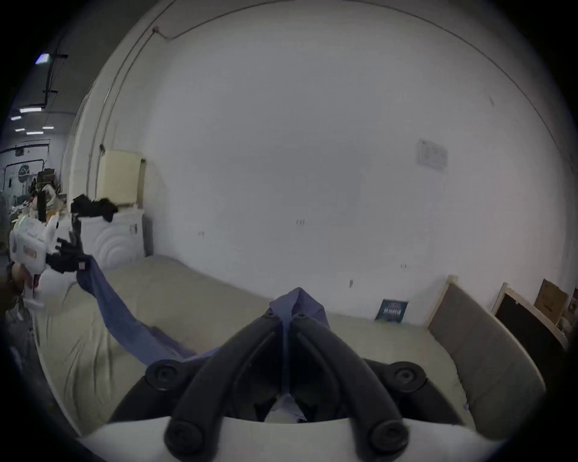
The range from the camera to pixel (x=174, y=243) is 1.137m.
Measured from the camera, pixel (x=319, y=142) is 0.797m away.
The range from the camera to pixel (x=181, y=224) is 1.092m.
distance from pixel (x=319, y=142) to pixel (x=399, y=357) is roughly 1.105m
